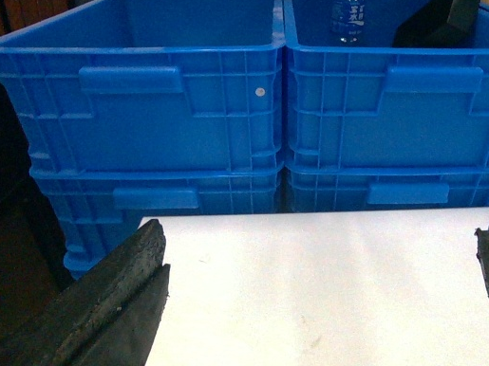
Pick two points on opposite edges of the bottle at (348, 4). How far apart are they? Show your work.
Real span ≈ 5.5 cm
Opposite edges: (334, 4), (364, 6)
Apparent span = √((364 − 334)² + (6 − 4)²) = 30 px
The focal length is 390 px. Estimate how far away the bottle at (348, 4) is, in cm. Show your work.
Depth = focal length × real span / apparent span = 390 × 5.5 / 30 = 71.5 cm
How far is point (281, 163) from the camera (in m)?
0.48
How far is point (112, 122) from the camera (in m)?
0.42
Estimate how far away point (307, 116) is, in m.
0.44
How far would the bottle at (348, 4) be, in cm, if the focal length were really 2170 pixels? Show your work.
Depth = focal length × real span / apparent span = 2170 × 5.5 / 30 = 397.8 cm
